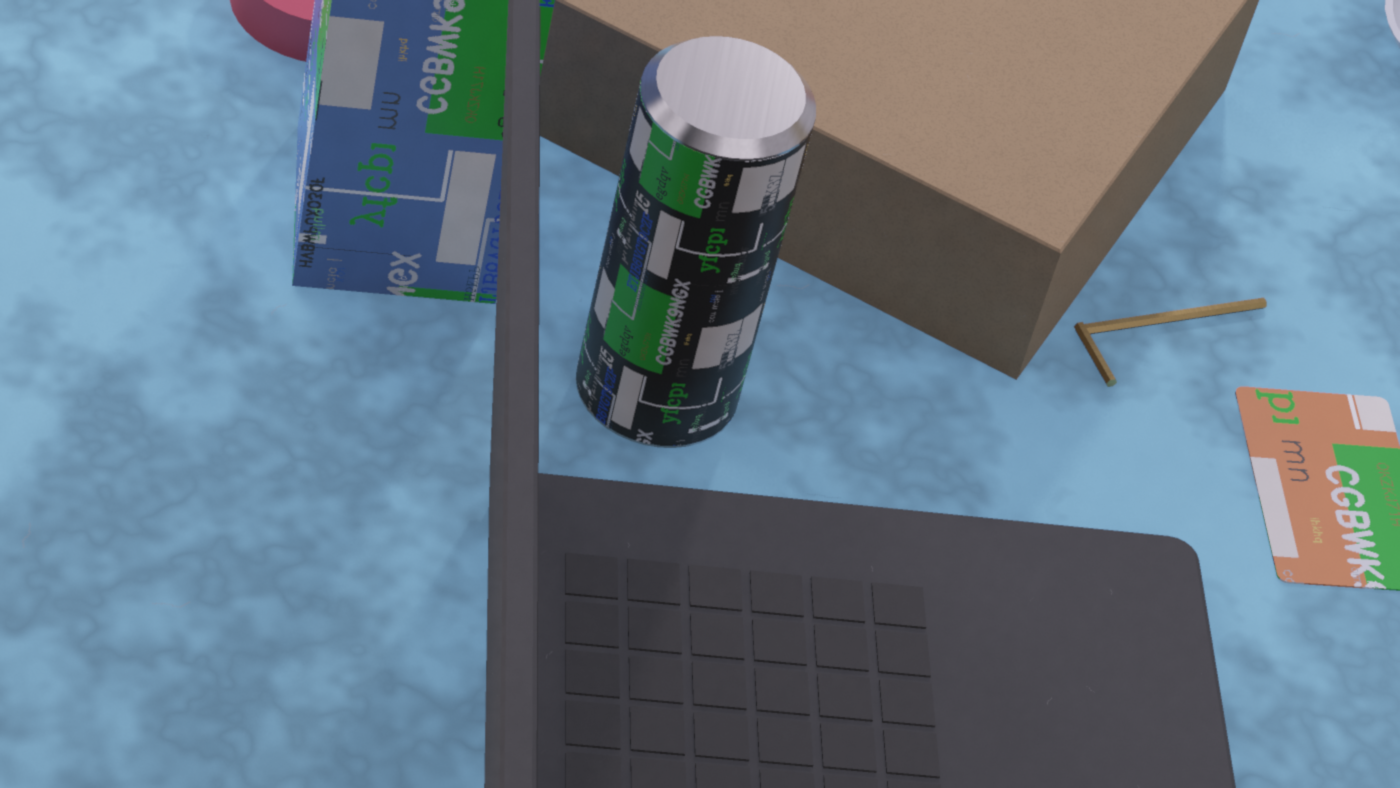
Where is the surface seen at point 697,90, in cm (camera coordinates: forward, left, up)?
(107.2, 0.1, 8.9)

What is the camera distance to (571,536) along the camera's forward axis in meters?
1.107

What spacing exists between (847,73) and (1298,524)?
0.686 feet

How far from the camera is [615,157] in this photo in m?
1.234

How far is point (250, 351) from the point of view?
115.3cm

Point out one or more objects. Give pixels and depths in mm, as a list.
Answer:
- can [693, 239]: 1085 mm

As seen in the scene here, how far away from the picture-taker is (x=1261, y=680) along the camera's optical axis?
44.63 inches

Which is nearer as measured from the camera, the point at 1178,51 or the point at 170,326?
the point at 170,326

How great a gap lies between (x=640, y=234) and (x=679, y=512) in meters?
0.090

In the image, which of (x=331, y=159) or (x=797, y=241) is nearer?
(x=331, y=159)

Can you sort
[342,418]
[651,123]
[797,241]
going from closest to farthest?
[651,123]
[342,418]
[797,241]

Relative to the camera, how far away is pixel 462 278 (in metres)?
1.176

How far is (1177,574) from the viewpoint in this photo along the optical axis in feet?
3.745

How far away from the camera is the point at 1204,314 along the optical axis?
4.072 ft

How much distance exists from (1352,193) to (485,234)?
0.334 meters

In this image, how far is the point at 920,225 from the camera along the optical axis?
1.185m

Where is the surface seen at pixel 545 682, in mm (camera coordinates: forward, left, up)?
(1066, 45, -85)

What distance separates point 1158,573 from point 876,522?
0.090m
